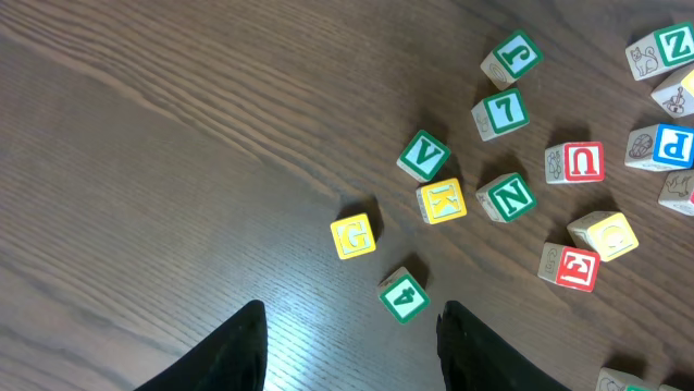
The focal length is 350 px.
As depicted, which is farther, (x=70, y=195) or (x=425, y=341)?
(x=70, y=195)

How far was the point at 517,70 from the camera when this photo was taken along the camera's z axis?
10.81 inches

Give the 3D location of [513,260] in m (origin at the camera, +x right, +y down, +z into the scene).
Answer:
(0.143, 0.056, 0.300)

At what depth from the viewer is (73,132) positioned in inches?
12.79

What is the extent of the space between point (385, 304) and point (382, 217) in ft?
0.24

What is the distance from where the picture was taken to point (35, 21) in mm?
330

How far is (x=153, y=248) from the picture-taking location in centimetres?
31.8

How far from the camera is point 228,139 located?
316mm

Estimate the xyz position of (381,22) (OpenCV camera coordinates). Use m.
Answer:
(0.030, -0.153, 0.311)

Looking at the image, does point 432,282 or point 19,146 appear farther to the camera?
point 19,146

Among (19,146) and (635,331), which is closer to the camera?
(635,331)

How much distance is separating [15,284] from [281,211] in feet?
0.84

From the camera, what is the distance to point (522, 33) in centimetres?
27.5

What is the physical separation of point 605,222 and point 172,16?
40.7 centimetres

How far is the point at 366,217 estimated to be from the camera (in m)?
0.28

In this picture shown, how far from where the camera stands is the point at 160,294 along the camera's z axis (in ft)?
1.04

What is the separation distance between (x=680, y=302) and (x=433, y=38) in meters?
0.30

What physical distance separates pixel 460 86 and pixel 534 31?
80 millimetres

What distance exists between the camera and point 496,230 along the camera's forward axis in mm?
301

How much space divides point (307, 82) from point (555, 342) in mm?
310

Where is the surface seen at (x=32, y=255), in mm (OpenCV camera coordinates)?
(-291, 55, 324)
